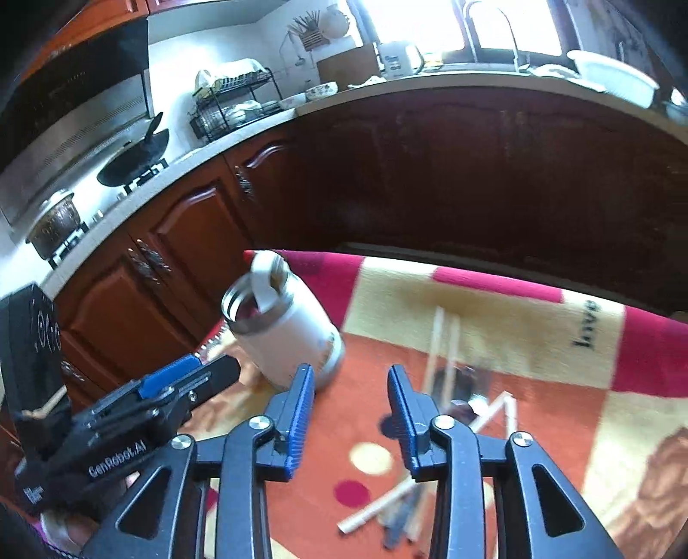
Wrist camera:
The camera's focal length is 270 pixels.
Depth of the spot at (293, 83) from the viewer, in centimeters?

122.0 centimeters or so.

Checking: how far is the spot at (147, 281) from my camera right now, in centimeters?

Roughly 61.7 centimeters.

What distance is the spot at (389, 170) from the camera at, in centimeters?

It's about 90.8 centimeters away.

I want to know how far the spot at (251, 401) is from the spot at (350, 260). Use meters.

Somewhere around 0.233 meters.

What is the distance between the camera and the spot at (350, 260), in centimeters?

36.5 centimeters, roughly.

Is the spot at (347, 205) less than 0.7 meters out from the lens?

no

